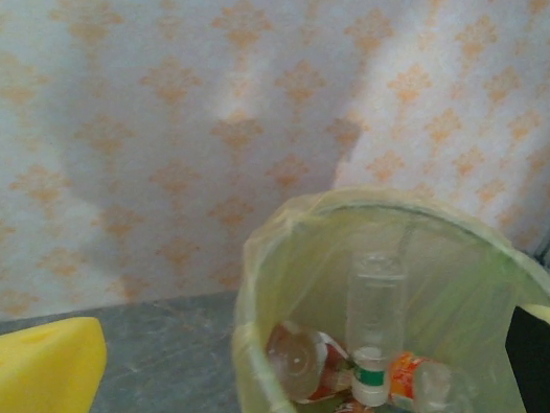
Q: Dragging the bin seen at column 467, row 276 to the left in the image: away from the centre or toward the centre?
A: toward the centre
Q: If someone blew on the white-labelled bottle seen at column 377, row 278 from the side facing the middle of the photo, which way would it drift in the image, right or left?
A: right
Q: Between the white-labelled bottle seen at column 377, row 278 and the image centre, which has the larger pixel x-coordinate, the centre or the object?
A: the object
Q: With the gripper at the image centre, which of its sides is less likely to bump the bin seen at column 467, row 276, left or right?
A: left
